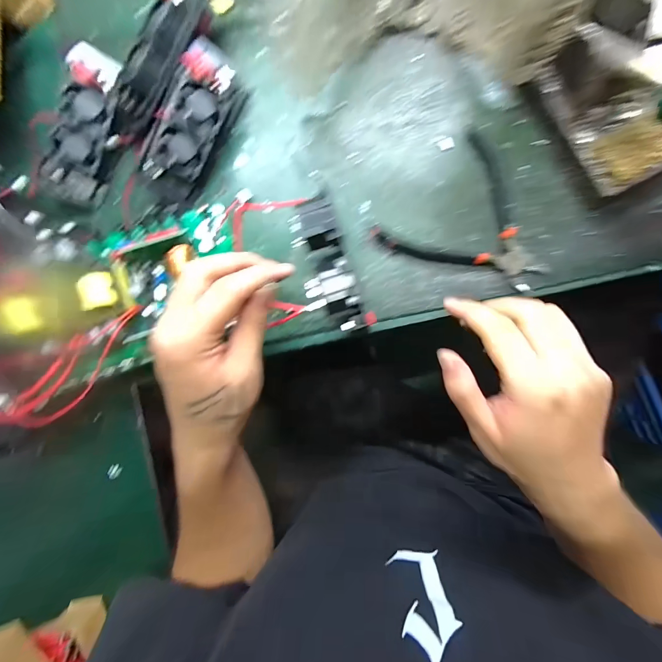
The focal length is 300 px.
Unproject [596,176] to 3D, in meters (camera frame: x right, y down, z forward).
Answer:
(0.222, -0.129, 0.252)

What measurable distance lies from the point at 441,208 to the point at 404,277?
2.84 inches

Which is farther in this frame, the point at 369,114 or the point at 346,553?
the point at 369,114

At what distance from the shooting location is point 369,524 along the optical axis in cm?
28.8

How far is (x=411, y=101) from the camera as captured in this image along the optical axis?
28.7 cm

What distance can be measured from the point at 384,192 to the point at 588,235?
0.596 feet

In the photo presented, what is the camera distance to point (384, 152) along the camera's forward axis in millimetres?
290

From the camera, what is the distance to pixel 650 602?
229 mm

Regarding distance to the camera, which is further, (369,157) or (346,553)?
(369,157)

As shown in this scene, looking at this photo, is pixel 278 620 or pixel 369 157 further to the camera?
pixel 369 157

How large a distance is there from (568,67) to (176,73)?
327 millimetres

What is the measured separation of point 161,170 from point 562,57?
1.152 feet

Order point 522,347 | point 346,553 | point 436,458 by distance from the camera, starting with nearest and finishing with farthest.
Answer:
point 522,347
point 346,553
point 436,458

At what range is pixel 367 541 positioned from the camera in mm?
268

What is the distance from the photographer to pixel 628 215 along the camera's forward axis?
258 mm

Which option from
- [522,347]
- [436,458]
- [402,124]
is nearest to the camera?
[522,347]

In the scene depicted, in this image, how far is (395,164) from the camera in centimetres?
28.8

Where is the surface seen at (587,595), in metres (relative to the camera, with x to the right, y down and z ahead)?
(0.188, 0.194, 0.220)

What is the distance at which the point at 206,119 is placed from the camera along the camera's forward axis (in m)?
0.280

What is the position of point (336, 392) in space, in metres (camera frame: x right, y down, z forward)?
(0.008, 0.100, 0.491)

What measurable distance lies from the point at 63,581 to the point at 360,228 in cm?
59.4

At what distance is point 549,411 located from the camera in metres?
0.173

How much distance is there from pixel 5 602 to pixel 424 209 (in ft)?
2.132
